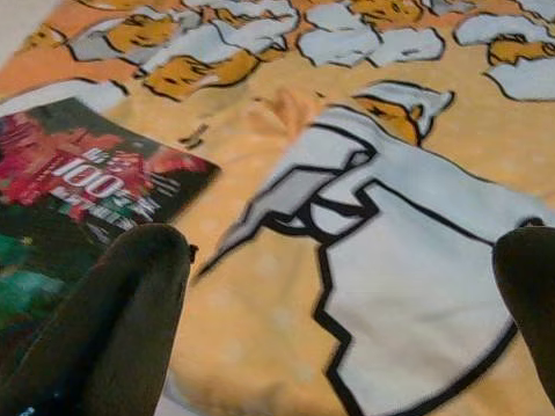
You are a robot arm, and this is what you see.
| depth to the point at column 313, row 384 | 192 mm |
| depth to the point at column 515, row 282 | 93 mm |
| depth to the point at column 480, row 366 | 182 mm |
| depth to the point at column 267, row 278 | 221 mm |
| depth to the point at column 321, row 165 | 269 mm |
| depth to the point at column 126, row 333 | 70 mm |
